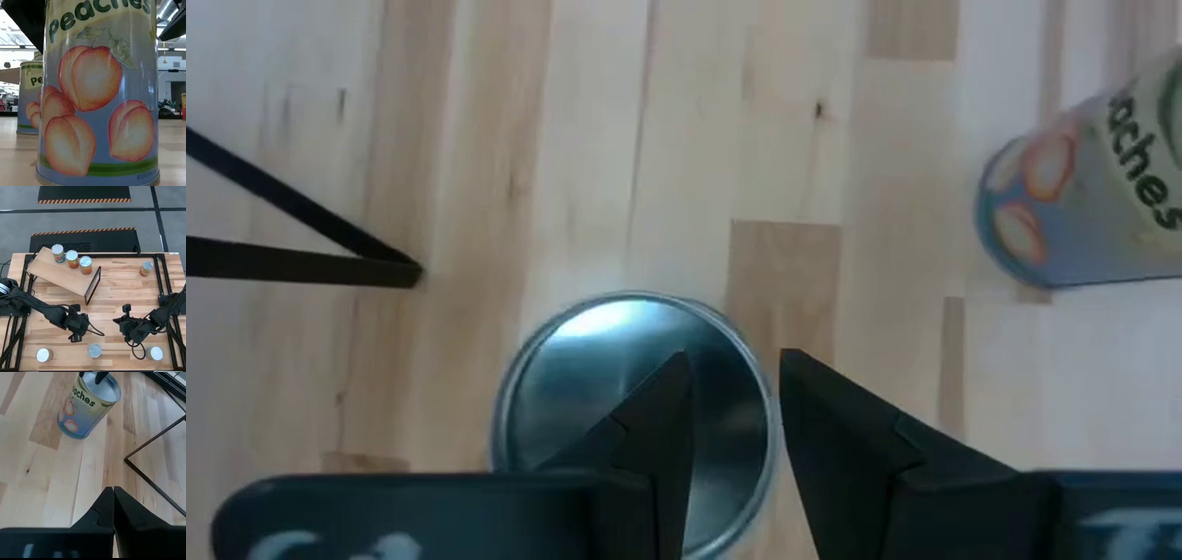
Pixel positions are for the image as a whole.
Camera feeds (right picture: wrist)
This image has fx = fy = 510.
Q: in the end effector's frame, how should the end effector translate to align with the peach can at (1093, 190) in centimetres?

Slide 10.7 cm to the right and 3.2 cm up.

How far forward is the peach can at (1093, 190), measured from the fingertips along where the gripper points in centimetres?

About 4.9 cm.

